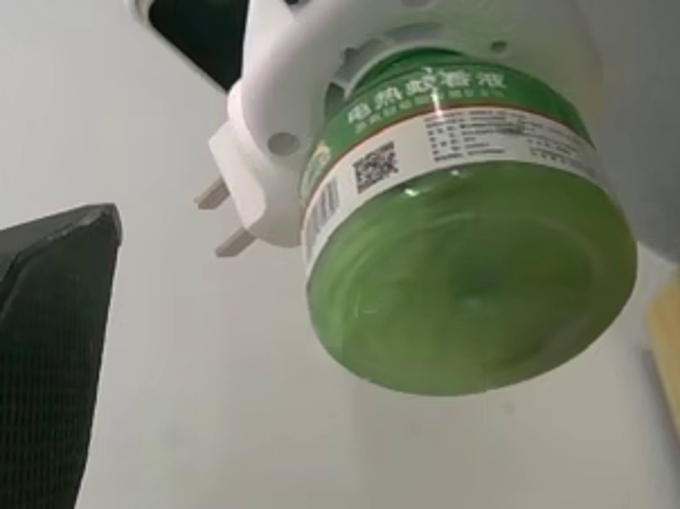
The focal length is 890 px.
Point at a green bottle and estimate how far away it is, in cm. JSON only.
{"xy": [469, 246], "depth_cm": 10.7}
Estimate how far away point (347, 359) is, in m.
0.12
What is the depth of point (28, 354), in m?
0.08
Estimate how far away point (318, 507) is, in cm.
36.3
